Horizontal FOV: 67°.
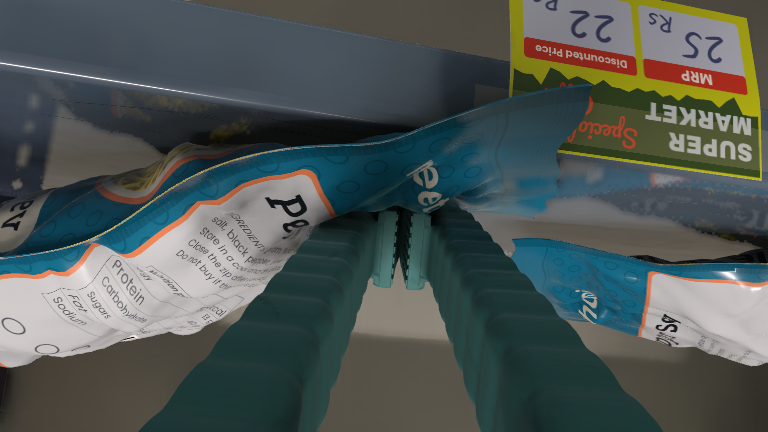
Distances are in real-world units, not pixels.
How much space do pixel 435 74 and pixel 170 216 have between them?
113 millimetres

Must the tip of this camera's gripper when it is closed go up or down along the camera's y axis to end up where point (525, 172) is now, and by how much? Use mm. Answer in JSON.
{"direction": "up", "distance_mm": 28}

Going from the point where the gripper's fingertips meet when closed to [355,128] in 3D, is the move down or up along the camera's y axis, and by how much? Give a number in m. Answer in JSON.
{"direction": "up", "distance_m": 0.042}

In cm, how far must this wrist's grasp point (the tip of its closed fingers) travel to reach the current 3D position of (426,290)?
33.5

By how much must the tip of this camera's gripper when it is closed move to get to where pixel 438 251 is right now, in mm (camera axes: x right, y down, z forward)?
(14, 5, -60)

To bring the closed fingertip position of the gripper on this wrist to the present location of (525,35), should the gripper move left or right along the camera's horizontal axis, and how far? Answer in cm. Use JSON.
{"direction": "right", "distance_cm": 4.7}

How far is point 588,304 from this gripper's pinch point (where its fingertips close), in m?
0.21

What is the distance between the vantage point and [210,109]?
20.8 cm

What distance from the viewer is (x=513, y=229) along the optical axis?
0.43m

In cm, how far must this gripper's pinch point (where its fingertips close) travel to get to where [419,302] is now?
33.4

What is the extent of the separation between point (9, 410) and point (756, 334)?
2.003 feet

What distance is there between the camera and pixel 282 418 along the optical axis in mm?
101

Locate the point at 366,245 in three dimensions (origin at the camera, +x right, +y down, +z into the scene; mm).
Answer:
(-7, 12, 237)

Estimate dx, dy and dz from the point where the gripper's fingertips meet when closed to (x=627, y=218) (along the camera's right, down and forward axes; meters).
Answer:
(0.136, -0.008, 0.040)

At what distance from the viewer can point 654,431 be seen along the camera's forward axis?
0.10 m

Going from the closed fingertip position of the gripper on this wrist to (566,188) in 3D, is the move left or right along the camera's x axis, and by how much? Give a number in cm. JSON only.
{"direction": "right", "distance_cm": 7.9}

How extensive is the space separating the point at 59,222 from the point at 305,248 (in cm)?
11.6

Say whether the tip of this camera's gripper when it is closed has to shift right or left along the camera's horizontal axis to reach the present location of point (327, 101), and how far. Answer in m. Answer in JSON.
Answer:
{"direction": "left", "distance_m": 0.029}

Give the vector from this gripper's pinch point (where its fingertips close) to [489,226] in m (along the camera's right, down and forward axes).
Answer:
(0.070, -0.002, 0.127)

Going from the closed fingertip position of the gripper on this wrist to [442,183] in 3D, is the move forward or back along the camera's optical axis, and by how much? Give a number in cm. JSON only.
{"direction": "back", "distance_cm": 6.8}
